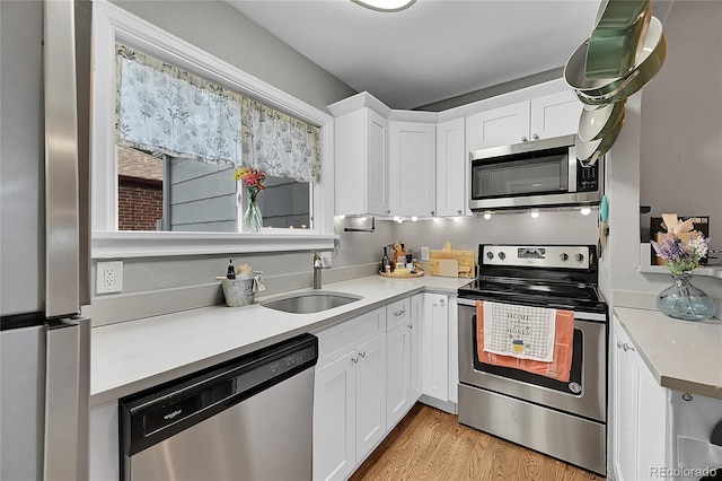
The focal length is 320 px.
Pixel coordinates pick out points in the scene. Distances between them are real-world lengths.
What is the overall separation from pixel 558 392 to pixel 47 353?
7.19 ft

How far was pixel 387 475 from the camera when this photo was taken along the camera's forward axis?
67.7 inches

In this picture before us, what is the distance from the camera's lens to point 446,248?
9.66ft

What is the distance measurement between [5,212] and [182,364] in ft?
1.95

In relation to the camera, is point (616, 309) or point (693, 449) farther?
point (616, 309)

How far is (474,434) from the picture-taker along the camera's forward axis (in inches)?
82.0

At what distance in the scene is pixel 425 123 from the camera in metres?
2.75

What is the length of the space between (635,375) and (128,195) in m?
2.30

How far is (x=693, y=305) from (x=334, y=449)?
167 cm

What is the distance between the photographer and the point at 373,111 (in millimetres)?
2502

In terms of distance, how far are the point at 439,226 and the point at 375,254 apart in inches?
26.3

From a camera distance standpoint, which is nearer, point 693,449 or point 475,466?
point 693,449

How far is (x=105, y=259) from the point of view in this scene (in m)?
1.31

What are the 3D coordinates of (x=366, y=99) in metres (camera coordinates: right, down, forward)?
(0.04, -1.05, 2.39)

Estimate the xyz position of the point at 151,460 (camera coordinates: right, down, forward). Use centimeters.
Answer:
(-56, 58, 85)

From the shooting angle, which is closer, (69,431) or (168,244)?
(69,431)

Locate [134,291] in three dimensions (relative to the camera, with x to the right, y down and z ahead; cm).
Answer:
(-99, 22, 140)

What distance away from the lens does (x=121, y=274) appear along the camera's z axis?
1.35 metres

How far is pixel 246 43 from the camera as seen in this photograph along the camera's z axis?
1.92m

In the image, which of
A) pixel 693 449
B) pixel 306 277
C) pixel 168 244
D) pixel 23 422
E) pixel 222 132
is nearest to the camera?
pixel 23 422

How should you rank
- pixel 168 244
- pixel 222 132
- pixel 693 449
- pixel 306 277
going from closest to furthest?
pixel 693 449 → pixel 168 244 → pixel 222 132 → pixel 306 277

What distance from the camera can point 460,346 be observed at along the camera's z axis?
7.06 feet

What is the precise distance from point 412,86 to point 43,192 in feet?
9.18
